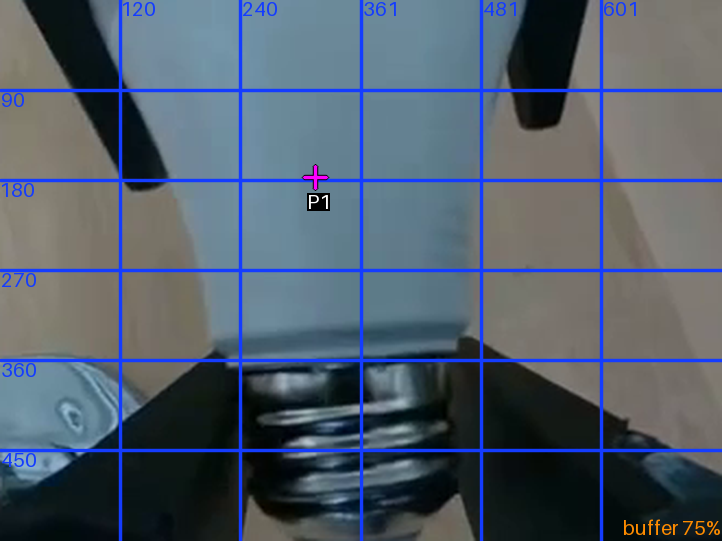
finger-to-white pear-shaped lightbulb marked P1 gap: 3.8 cm
